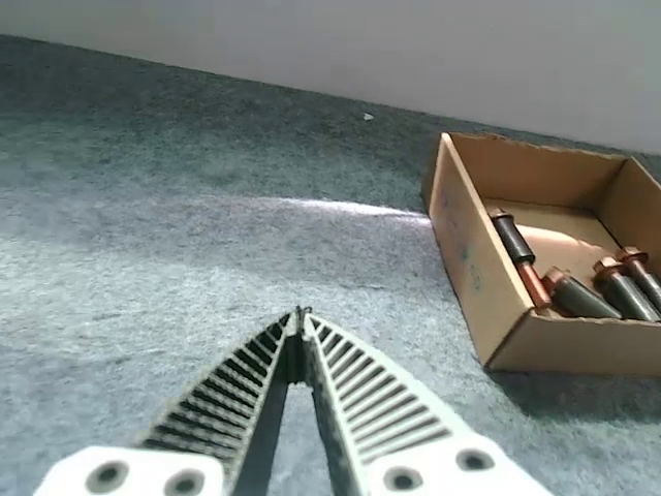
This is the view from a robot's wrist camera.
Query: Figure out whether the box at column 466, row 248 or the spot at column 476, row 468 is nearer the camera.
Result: the spot at column 476, row 468
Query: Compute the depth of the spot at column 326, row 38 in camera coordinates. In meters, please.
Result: about 0.407 m
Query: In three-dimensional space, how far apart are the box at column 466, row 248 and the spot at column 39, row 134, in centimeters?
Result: about 29.1 cm
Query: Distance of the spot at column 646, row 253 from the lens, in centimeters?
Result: about 31.1 cm
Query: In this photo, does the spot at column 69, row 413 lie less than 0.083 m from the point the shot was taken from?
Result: no
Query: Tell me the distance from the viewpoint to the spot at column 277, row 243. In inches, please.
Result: about 11.2 in
